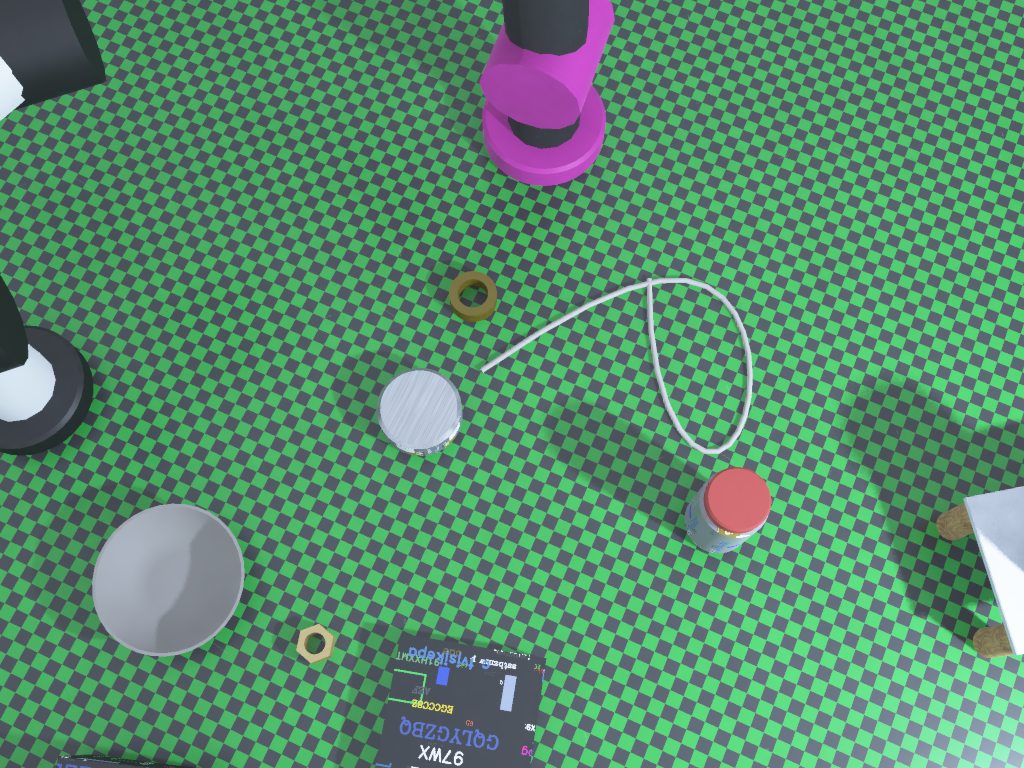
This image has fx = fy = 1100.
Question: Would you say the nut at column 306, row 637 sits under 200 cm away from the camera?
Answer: yes

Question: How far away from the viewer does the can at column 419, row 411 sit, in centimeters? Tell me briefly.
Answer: Close to 109.8 cm.

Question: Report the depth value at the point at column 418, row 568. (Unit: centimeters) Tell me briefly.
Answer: About 108.6 cm.

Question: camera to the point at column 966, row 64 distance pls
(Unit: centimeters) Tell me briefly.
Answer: 125.9 cm from the camera.

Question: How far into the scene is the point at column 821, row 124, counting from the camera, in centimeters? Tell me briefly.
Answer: 123.5 cm.

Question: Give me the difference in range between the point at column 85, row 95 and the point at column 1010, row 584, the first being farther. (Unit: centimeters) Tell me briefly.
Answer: That's about 24.9 cm.

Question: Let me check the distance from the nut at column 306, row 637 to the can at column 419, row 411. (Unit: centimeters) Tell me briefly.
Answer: approx 24.3 cm

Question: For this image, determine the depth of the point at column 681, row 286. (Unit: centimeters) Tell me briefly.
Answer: The point at column 681, row 286 sits about 117.6 cm away.

